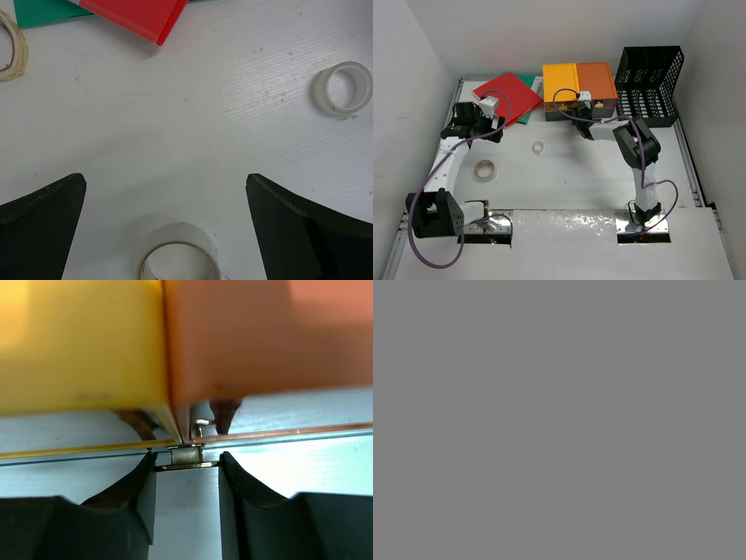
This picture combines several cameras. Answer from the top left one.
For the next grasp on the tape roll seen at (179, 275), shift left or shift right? right
